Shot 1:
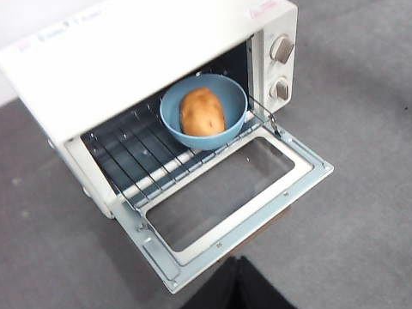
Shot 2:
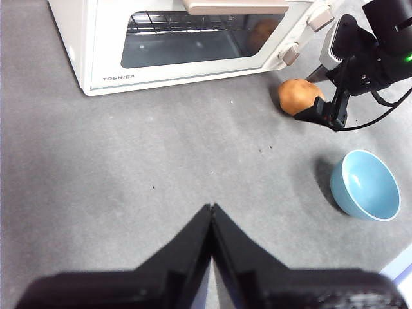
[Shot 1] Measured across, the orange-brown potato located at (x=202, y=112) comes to 6.3 cm.
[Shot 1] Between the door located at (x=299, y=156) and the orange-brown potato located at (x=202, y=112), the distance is 16.0 cm.
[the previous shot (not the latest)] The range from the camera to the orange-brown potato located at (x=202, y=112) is 55.3 cm.
